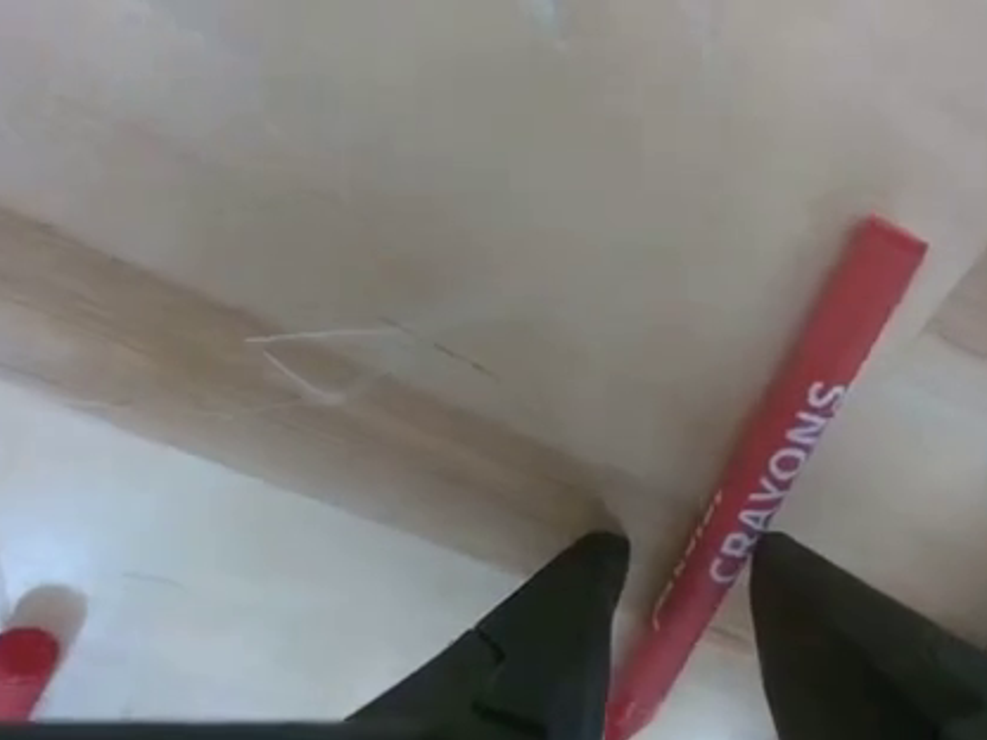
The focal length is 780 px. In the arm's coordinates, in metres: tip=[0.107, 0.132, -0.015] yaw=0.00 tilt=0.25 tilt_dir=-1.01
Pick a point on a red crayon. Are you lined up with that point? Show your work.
Red crayon: at (781, 463)
Where the gripper would land: (681, 565)
Gap right in the image ≈ 0.012 m
Gap up in the image ≈ 0.016 m
Image right, in the arm's axes = (cos(yaw), sin(yaw)) = (cos(0.00), sin(0.00)) = (1.000, 0.000)
Image up, in the arm's axes = (-sin(yaw), cos(yaw)) = (0.000, 1.000)
Move = gap right × image right + gap up × image up = 0.012 × (1.000, 0.000) + 0.016 × (0.000, 1.000) = (0.012, 0.016) m
Goal = tip + move = (0.107, 0.132) + (0.012, 0.016) = (0.119, 0.148) m
Distance to move = √(0.012² + 0.016²) = 0.02000 m
Lined up (within 0.02 m)? 0.02000 ≥ 0.02, so no
